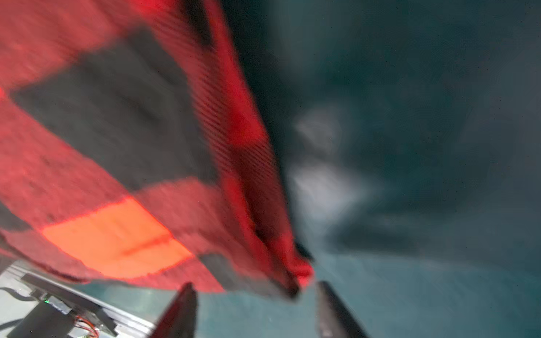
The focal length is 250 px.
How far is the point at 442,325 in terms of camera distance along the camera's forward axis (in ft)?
0.379

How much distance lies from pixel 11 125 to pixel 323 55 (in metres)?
0.098

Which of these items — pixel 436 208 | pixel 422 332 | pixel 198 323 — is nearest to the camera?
pixel 436 208

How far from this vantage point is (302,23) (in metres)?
0.064

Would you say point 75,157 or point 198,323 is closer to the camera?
point 75,157

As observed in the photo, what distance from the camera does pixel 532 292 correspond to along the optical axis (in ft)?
0.297

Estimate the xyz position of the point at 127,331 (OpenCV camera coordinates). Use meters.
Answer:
(-0.215, 0.226, 0.359)

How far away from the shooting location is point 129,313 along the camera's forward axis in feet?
0.997

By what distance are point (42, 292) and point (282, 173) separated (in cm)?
46.8

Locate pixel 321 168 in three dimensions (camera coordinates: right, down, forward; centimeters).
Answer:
(1.8, 0.0, 8.8)

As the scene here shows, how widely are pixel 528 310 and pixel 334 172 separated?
8.1 centimetres

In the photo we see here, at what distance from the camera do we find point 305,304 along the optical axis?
14.5 cm

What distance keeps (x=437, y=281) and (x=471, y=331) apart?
0.100ft

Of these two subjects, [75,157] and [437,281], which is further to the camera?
[437,281]

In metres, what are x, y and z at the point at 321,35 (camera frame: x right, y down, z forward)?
(0.013, -0.033, 0.065)

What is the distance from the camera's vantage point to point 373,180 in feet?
0.278

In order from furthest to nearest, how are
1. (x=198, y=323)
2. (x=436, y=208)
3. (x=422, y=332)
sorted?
(x=198, y=323) → (x=422, y=332) → (x=436, y=208)

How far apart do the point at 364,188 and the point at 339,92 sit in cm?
3.3

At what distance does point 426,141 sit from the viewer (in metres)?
0.072

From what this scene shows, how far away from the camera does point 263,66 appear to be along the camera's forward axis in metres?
0.074

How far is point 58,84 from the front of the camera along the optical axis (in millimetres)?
59
